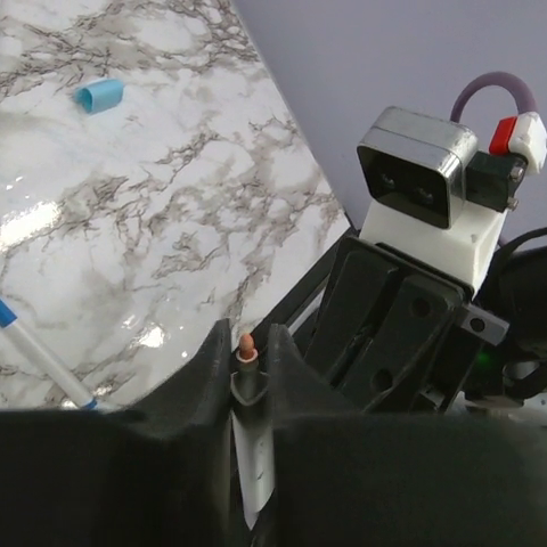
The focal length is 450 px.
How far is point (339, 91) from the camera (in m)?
0.634
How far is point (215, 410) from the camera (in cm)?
8.9
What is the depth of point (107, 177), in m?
0.418
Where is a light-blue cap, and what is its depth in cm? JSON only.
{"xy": [100, 96], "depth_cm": 40.8}
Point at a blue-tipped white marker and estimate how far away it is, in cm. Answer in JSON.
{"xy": [39, 353], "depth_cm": 34.0}
